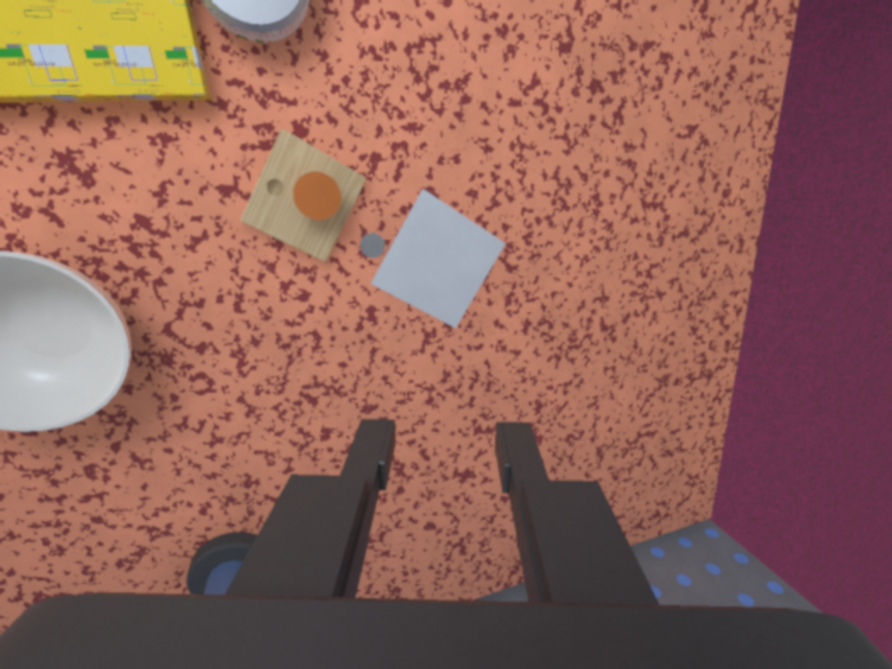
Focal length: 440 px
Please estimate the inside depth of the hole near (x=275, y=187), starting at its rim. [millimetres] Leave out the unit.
6
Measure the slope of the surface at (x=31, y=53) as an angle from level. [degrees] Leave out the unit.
0
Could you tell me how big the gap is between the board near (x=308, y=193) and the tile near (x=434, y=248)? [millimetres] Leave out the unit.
49
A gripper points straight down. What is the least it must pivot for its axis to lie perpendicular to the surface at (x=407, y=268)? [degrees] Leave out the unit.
0
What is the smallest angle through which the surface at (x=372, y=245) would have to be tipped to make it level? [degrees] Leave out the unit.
0
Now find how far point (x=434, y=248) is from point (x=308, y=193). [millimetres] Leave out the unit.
134
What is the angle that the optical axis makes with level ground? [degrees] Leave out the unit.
65
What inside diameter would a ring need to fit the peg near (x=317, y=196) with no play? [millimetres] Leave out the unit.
40
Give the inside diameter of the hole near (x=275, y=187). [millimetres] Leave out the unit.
14
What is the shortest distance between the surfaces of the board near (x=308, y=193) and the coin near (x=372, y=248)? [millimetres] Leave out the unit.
22
